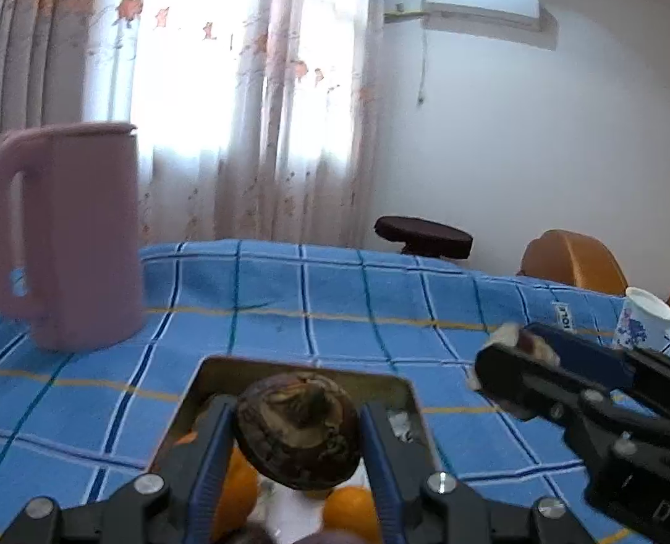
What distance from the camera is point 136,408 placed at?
23.5 centimetres

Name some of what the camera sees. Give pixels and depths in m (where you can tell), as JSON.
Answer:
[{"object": "blue checked tablecloth", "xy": [431, 327], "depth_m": 0.442}, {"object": "pink-rimmed tray", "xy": [301, 367]}, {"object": "pink jug", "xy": [66, 241], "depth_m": 0.269}, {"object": "paper cup", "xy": [644, 321]}]

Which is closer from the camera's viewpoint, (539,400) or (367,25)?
(539,400)

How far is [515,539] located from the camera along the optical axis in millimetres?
60

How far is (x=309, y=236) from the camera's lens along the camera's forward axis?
2.095m

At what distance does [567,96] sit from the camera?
80.08 inches

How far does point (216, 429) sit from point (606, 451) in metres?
0.109

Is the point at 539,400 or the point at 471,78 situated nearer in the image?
the point at 539,400

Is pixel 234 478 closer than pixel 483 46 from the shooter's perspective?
Yes

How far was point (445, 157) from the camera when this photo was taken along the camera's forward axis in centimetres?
249.9

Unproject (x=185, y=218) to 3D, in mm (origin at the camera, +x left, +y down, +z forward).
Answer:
(502, -190, 1205)

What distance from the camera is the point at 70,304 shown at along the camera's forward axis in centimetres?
28.1

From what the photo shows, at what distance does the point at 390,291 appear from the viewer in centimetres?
46.4

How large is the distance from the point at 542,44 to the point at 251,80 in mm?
2094

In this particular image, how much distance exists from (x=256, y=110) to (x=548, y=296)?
121.7 centimetres

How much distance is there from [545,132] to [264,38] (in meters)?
1.925

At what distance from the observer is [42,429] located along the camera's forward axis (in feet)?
0.618

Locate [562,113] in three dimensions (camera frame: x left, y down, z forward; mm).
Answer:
(-1565, -1116, 2084)
